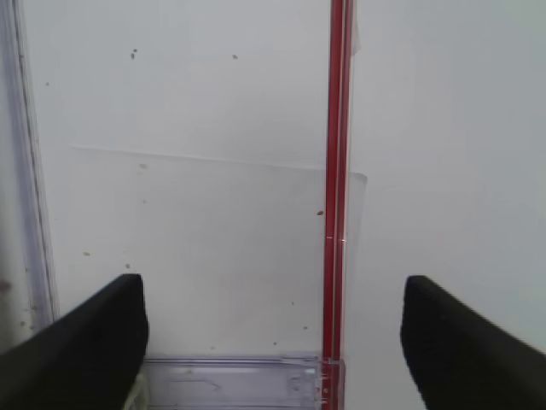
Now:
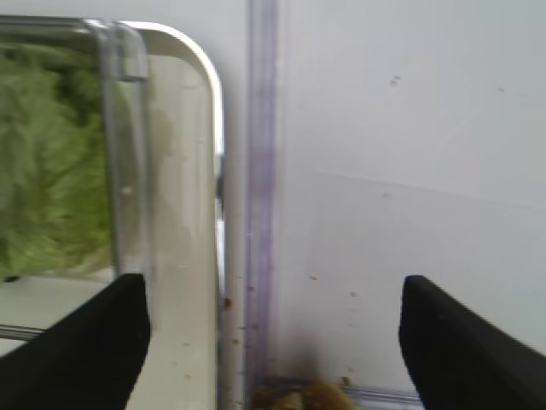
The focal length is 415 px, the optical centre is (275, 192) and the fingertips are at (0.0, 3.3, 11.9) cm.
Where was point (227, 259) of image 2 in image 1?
out of view
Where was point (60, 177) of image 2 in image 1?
out of view
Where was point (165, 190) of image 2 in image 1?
out of view
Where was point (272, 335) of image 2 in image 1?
[55, 312]
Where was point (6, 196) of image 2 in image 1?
out of view
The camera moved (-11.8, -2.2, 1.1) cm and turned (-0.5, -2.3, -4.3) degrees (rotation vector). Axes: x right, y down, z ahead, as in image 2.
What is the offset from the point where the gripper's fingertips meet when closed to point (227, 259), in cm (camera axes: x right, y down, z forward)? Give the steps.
In image 1: out of view, so can't triangulate
Depth by eye ≈ 22.7 cm
Right of the camera = (x − centre x) × depth ÷ focal length = (227 − 275) × 22.7 ÷ 415 = -2.6 cm
Down from the camera = (y − centre y) × depth ÷ focal length = (259 − 192) × 22.7 ÷ 415 = 3.7 cm
Offset = (right, down, depth) − fingertips = (-2.6, 3.7, 22.7) − (0.0, 3.3, 11.9) = (-2.6, 0.4, 10.8) cm
Between the fingers? no
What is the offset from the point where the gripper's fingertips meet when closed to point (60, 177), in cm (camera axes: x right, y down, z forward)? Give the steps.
In image 1: out of view, so can't triangulate
Depth by eye ≈ 18.8 cm
Right of the camera ≈ -9.6 cm
Down from the camera ≈ -0.6 cm
Offset = (right, down, depth) − fingertips = (-9.6, -0.6, 18.8) − (0.0, 3.3, 11.9) = (-9.6, -3.9, 6.9) cm
Between the fingers? no
